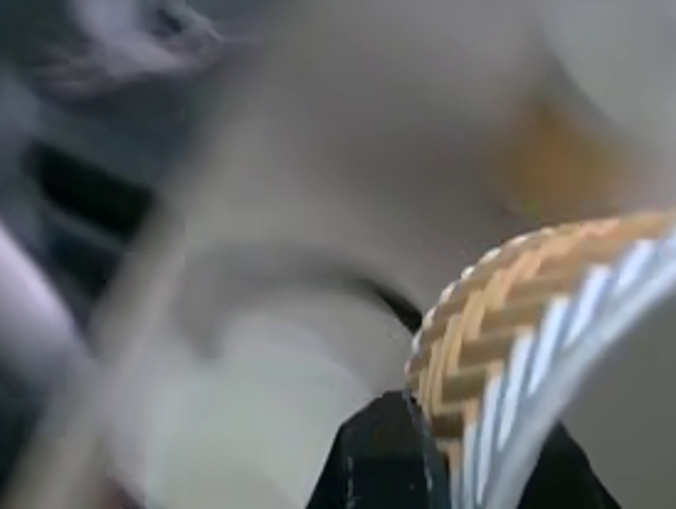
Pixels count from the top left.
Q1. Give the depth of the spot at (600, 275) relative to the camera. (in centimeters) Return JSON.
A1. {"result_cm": 7.0}

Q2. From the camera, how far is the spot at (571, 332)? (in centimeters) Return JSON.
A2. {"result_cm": 6.9}

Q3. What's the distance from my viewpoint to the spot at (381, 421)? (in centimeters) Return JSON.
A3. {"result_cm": 7.6}

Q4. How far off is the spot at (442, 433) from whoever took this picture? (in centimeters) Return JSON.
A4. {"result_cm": 7.5}

